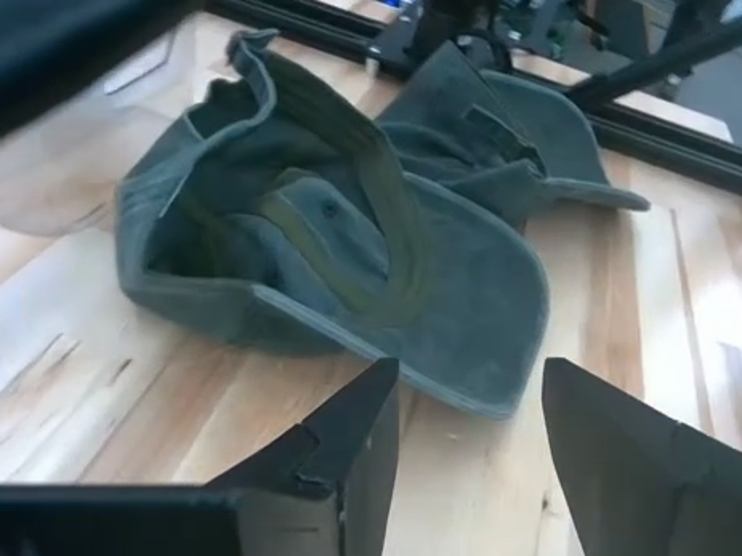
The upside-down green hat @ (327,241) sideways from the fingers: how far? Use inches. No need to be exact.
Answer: 3 inches left
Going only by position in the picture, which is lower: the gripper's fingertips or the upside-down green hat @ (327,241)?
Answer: the gripper's fingertips
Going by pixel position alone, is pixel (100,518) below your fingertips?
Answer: yes
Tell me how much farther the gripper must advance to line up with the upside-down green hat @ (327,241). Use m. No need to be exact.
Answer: 0.21 metres
